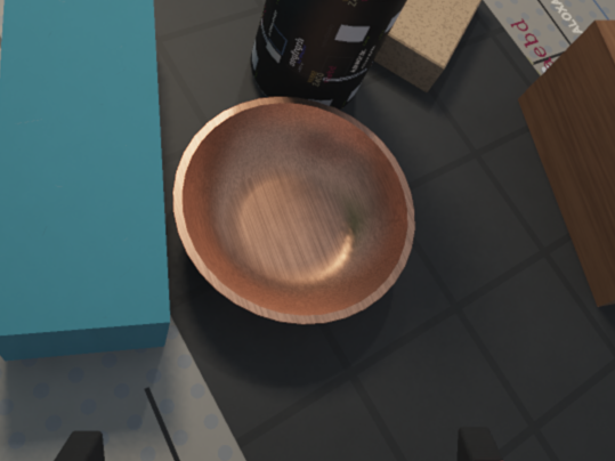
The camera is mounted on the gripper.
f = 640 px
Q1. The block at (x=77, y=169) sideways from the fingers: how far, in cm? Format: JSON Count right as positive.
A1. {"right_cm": -7}

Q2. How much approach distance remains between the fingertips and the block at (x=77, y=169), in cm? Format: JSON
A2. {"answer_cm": 6}

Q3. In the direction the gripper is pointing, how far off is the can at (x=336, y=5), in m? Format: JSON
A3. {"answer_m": 0.08}

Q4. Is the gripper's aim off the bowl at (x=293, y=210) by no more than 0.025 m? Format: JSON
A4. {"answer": false}

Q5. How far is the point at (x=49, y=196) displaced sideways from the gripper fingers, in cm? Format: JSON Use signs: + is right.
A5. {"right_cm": -8}

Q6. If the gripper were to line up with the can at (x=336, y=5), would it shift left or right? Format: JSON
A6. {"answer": "right"}

